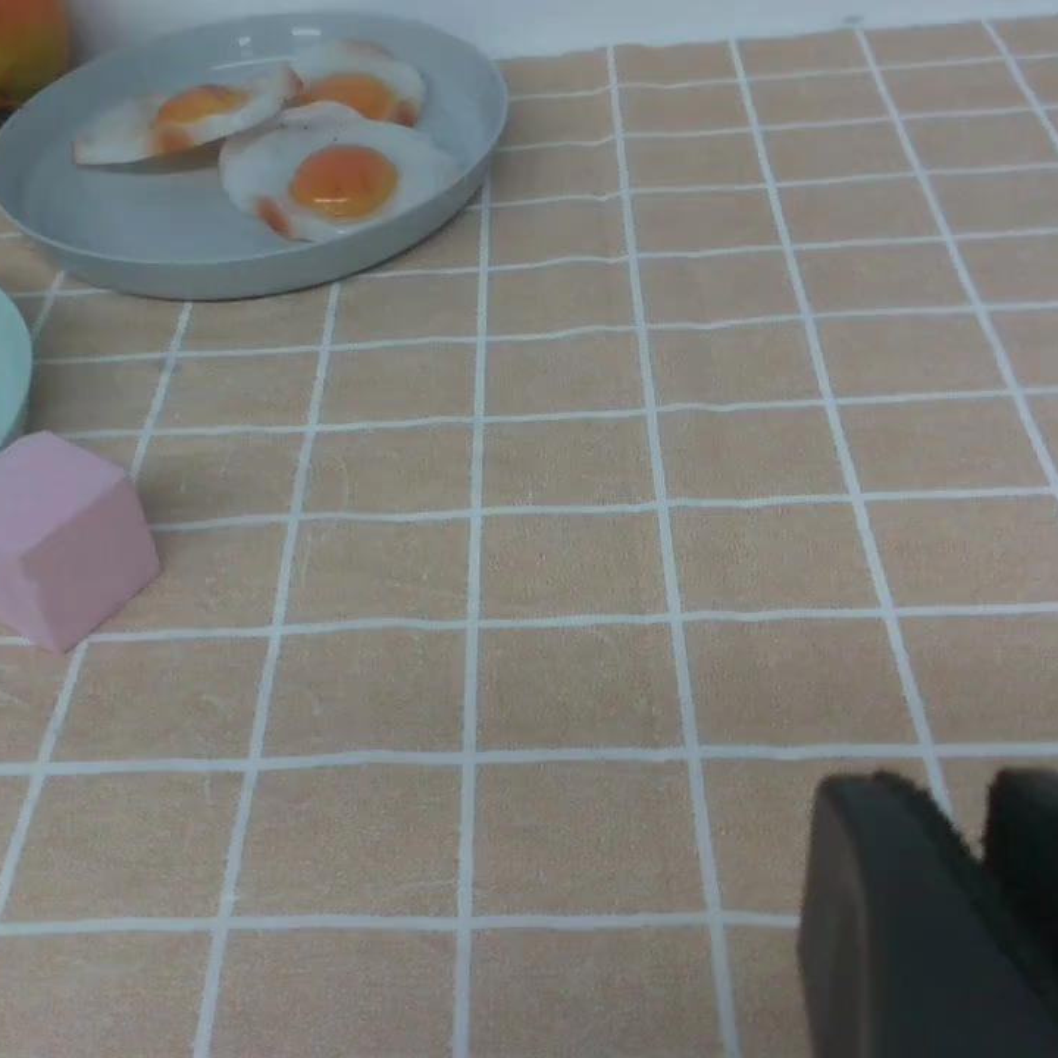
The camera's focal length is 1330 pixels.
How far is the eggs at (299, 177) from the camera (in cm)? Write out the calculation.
Actual size ≈ 7.3 cm
Opposite edges: (231, 201), (422, 135)
Size in the image = sqrt((422 - 231)^2 + (201 - 135)^2) = 202 px
Depth = focal length * actual size / size in the image = 1330 * 7.3 / 202 = 48.1 cm
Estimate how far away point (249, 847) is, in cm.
28.0
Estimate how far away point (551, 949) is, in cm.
25.6
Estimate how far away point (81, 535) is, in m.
0.315
